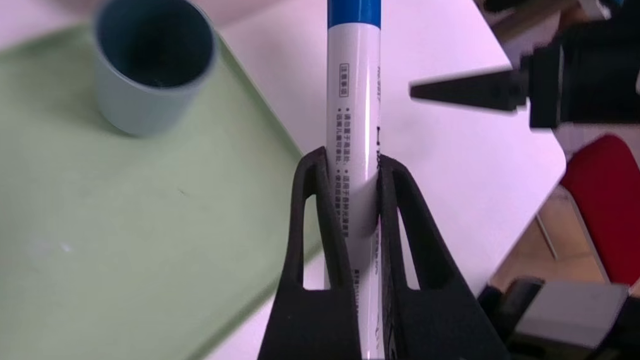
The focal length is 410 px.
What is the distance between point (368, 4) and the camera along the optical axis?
0.357ft

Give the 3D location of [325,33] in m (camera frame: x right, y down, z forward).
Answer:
(0.006, -0.161, 0.447)

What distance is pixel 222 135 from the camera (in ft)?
1.184

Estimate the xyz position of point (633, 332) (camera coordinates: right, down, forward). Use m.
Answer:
(0.271, 0.132, 0.348)

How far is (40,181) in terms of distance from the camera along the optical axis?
288 mm

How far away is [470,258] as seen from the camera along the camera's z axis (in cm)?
47.4

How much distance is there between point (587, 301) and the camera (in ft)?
1.299

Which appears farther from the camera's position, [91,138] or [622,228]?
[622,228]

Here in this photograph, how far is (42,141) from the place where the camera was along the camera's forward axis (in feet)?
0.963

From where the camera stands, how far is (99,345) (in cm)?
28.3

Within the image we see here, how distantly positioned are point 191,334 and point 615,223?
127.8 cm

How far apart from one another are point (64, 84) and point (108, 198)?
9.4 centimetres

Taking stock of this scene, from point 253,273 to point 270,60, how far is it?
20.7cm

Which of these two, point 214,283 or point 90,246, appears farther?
point 214,283

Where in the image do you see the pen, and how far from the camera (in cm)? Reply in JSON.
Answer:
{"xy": [353, 87], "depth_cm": 11.0}

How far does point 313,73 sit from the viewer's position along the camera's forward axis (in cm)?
42.6

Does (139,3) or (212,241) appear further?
(212,241)

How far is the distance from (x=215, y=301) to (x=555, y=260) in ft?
4.666
